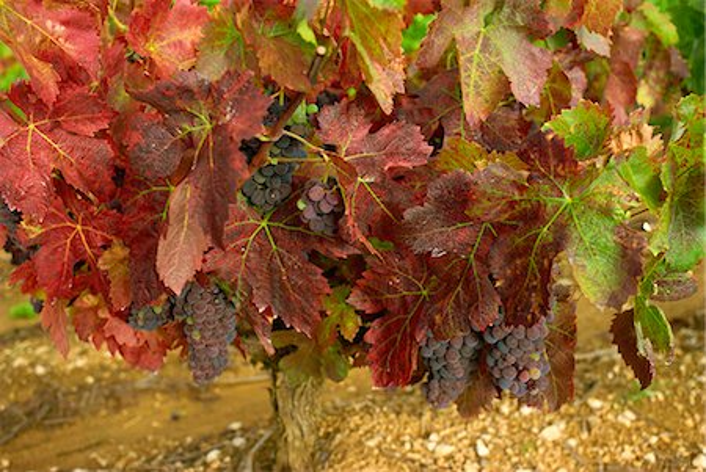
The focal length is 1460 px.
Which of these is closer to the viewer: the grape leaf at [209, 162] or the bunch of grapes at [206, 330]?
grape leaf
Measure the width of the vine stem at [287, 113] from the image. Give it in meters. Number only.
0.008
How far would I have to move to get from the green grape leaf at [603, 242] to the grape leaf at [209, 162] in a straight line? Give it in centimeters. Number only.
33.5
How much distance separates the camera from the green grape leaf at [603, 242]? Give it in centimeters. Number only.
122.3
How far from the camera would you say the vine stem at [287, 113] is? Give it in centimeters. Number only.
126.8
